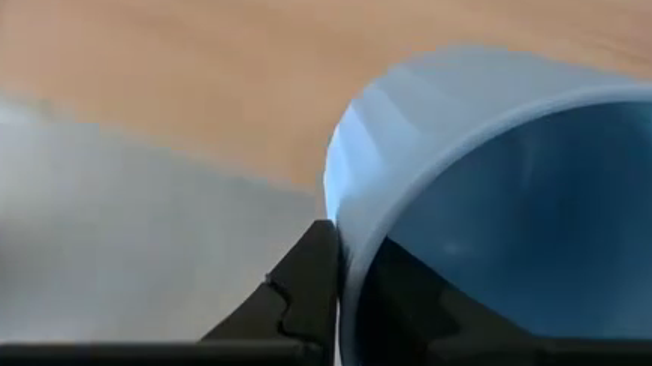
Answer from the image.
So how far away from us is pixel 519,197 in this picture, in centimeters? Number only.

15.3

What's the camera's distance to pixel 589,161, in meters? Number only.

0.137

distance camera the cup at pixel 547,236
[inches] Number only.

5.9

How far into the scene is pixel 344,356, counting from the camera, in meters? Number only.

0.087

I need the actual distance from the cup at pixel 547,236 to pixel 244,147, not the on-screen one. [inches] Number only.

5.5

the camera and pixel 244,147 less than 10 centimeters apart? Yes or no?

no

